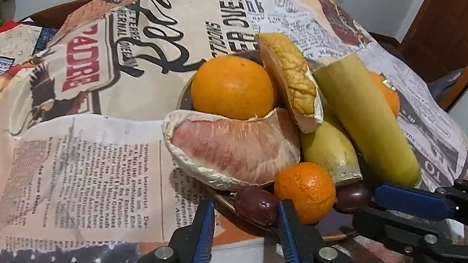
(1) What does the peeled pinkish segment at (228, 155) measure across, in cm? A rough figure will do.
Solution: about 4 centimeters
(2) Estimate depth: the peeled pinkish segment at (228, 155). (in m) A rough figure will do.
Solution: about 0.13 meters
